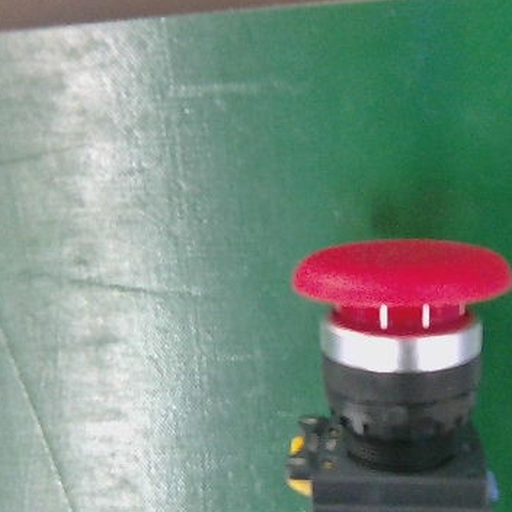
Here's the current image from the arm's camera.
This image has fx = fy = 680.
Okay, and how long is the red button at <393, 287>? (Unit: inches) It measures roughly 1.5 in.
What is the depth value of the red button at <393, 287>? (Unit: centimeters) About 11.4 cm from the camera.
